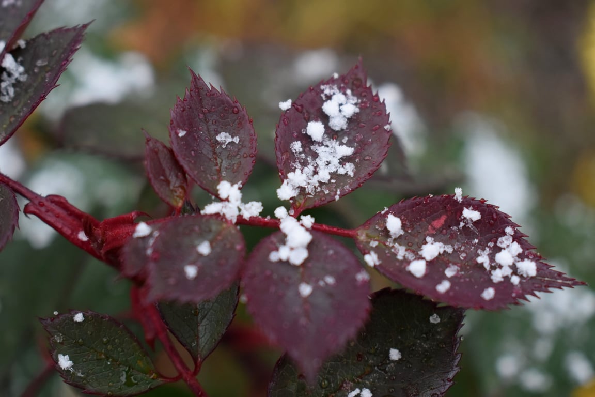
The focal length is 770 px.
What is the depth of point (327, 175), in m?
0.11
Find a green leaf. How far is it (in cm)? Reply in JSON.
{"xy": [200, 321], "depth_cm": 11.0}
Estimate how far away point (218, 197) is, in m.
0.10
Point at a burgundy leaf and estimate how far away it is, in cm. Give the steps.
Position in the image: (456, 252)
Edge pixels: (358, 228), (579, 284)
Span in the image = √((579 - 358)² + (284 - 228)²) = 228 px
True span ≈ 3.0 cm
Distance = focal length × true span / span in the image = 770 × 3.0 / 228 = 10.1 cm
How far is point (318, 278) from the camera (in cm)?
9.6
